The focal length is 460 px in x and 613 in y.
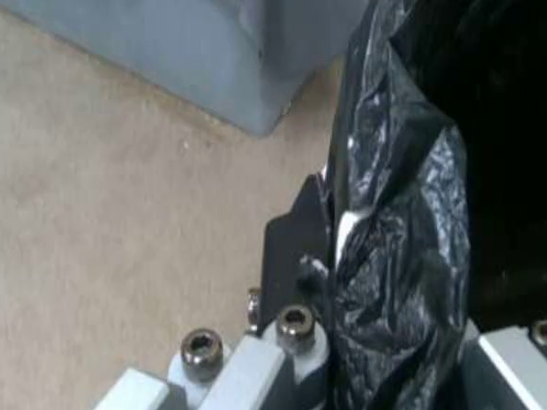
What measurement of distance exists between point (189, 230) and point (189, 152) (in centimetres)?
10.7

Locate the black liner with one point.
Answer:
(392, 250)

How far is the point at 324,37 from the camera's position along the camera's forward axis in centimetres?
53.3

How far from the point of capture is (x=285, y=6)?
50.2 centimetres

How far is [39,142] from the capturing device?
672 millimetres

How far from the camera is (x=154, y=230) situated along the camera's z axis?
1.914ft

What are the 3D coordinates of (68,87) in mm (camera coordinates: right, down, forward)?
(-325, -139, 733)

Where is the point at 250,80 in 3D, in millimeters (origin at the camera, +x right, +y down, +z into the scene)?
(-30, -121, 603)

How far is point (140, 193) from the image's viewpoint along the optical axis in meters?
0.616

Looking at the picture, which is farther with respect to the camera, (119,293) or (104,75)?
(104,75)

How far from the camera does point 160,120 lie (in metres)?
0.687

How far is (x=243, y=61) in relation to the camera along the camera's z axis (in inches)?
23.27

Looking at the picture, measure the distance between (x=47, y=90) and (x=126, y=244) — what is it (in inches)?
11.46

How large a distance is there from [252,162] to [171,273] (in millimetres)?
166

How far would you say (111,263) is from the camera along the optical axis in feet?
1.837

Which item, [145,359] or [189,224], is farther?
[189,224]

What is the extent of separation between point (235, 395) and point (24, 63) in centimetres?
82.1

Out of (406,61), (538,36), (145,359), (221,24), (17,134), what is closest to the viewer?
(406,61)
